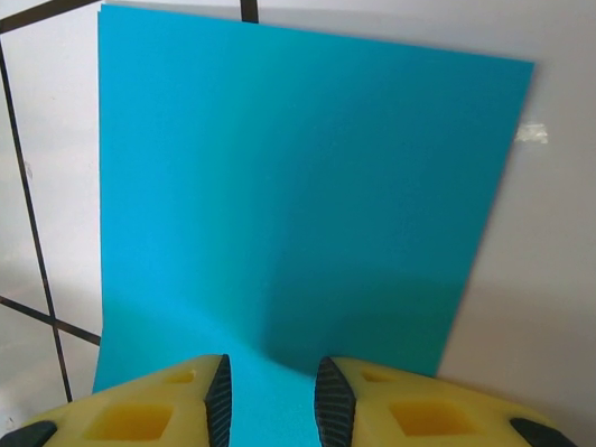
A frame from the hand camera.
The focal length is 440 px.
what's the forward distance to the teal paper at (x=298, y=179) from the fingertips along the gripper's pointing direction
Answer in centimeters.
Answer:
1.1 cm.
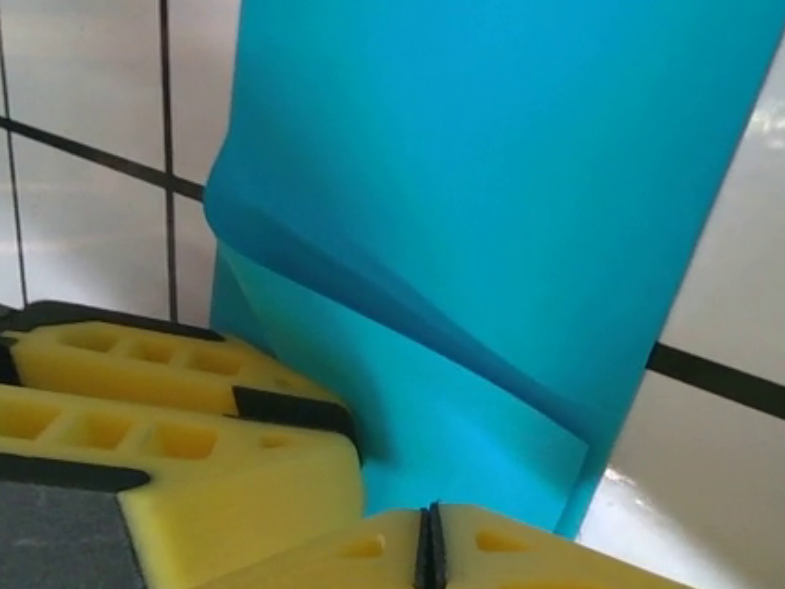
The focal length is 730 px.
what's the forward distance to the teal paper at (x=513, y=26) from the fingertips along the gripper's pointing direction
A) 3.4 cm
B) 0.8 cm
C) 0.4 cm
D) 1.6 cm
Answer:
A
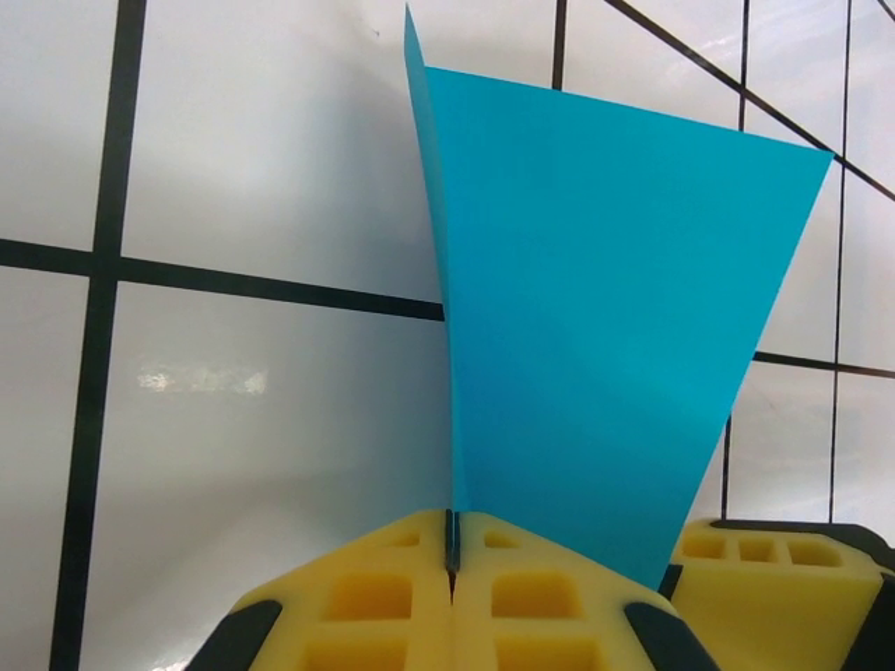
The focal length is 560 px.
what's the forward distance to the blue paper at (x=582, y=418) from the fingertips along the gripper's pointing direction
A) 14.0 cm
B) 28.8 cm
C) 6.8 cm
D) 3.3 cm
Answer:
D
